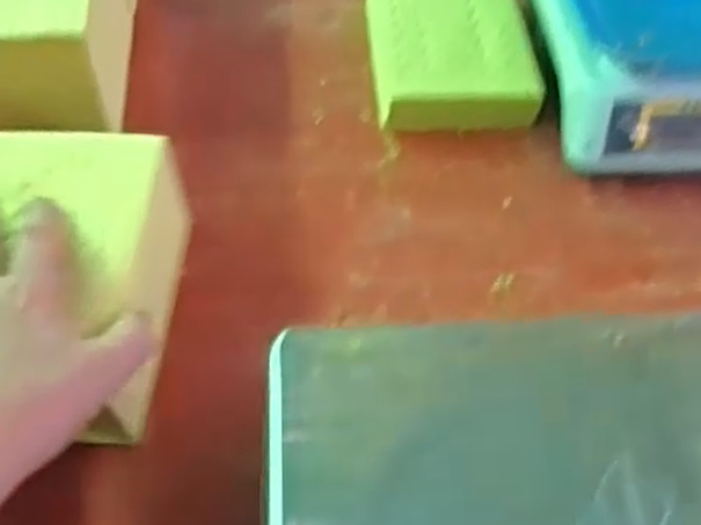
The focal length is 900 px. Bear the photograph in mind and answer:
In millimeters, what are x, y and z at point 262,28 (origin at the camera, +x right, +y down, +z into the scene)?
(-70, -187, 716)

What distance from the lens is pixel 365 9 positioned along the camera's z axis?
0.733 metres

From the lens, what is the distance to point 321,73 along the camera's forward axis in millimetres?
683

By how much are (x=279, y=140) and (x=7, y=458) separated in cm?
32.5

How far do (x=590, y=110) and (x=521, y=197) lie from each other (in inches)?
2.91

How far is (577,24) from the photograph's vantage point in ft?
1.893

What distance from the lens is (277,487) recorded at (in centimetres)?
37.2

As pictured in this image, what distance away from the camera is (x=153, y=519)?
462mm

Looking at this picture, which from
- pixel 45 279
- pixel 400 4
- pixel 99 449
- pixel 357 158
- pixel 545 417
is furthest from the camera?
pixel 400 4

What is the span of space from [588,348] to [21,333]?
0.833 ft

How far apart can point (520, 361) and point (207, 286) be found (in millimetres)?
228

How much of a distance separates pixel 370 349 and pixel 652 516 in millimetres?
137

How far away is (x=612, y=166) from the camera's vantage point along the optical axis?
1.953 feet

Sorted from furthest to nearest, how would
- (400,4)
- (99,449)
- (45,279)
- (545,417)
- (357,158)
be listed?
(400,4) → (357,158) → (99,449) → (45,279) → (545,417)

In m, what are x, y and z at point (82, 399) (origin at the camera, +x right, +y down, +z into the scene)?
(-0.120, 0.061, 0.409)

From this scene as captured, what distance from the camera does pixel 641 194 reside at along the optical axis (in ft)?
2.025

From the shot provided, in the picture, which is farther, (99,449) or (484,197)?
(484,197)

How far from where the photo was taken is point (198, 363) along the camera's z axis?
1.694 ft

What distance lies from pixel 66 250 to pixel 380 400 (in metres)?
0.183

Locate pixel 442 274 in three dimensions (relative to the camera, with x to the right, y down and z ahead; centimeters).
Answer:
(5.8, 0.7, 56.8)

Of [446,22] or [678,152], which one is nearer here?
[678,152]

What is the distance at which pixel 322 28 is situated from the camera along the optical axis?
28.20 inches

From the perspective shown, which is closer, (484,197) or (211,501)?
(211,501)
